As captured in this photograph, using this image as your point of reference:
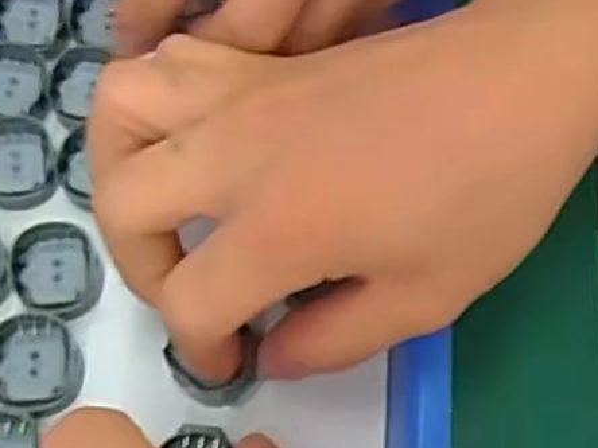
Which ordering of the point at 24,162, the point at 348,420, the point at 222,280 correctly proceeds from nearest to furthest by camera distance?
the point at 222,280 → the point at 348,420 → the point at 24,162

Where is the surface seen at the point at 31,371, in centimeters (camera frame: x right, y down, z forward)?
(-7.7, 4.3, 25.0)

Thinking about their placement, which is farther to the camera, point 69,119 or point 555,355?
point 69,119

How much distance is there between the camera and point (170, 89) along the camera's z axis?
0.711 feet

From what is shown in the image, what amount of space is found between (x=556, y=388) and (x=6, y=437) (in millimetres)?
158

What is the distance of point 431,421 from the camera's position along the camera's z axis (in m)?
0.23

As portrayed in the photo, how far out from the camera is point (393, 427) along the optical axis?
9.52 inches

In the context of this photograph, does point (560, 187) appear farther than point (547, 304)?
No

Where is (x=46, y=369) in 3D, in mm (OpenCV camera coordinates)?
(-73, 42, 250)

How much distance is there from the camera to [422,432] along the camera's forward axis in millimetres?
235

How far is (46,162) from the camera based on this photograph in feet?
0.94

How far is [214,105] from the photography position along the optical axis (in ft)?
0.70

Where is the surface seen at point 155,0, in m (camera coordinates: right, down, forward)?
(-0.040, -0.062, 0.246)

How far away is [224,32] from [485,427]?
0.13 meters

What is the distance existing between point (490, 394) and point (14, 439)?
136mm

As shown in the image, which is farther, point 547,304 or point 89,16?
point 89,16

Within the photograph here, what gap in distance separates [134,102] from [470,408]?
127 millimetres

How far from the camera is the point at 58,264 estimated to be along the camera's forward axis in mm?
267

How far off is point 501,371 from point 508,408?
0.01 meters

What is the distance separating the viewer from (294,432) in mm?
251

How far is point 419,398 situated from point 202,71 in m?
0.11

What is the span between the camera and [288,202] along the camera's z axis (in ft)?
0.62

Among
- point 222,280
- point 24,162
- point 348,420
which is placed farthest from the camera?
point 24,162
